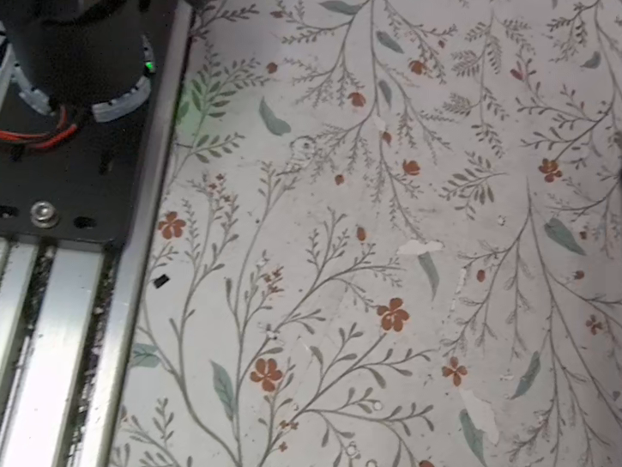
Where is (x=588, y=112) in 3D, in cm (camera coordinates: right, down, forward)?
(21.4, -8.7, 42.3)

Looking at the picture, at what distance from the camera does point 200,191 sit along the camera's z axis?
344 millimetres

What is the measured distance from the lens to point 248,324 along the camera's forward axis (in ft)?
1.02

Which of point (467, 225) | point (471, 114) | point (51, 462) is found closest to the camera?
point (51, 462)

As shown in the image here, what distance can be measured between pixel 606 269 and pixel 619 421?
0.10 metres

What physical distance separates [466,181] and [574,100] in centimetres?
12.8

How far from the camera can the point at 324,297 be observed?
12.73 inches

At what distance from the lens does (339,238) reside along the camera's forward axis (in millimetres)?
342

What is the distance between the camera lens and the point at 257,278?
1.062 ft

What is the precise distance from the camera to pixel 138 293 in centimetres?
31.2

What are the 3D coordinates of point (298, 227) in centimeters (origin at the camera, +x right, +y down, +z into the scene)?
(-0.4, -0.2, 34.2)

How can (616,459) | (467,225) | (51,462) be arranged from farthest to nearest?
(467,225) > (616,459) > (51,462)

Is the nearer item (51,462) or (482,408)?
(51,462)

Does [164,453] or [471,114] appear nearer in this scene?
[164,453]

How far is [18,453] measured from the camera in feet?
0.89

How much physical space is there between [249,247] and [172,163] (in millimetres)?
64

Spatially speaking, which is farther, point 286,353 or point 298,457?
point 286,353

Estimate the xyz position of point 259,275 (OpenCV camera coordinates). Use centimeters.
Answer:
(-2.5, 2.3, 32.5)

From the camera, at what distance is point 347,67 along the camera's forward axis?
1.331 ft

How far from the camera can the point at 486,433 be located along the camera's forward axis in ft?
0.98

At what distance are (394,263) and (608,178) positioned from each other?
184 mm

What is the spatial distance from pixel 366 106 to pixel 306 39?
60 millimetres

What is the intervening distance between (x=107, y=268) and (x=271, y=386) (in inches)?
4.03
